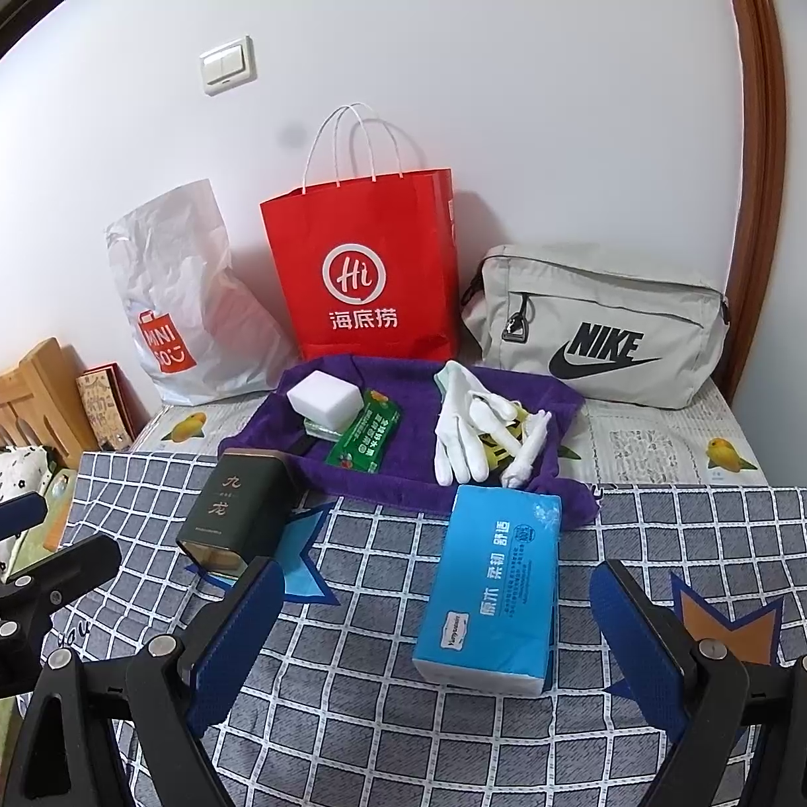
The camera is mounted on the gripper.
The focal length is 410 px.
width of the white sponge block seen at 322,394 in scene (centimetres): 5.5
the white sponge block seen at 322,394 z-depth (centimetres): 43.5
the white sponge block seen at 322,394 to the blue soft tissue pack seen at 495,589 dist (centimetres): 28.4
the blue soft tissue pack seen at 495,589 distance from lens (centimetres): 26.6
